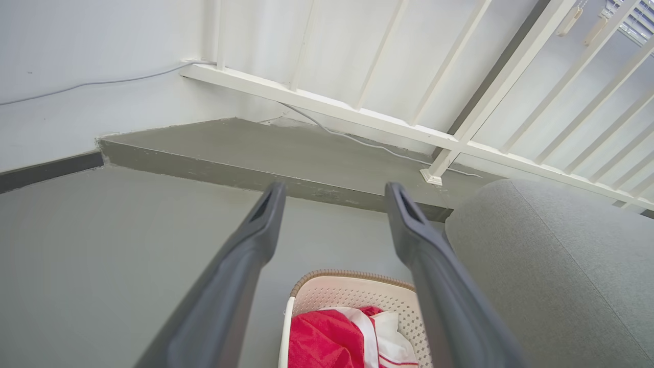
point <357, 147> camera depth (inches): 37.3
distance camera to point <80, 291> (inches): 16.0
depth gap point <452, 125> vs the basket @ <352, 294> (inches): 23.5
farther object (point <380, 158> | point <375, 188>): point <380, 158>
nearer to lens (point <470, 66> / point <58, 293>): point <58, 293>
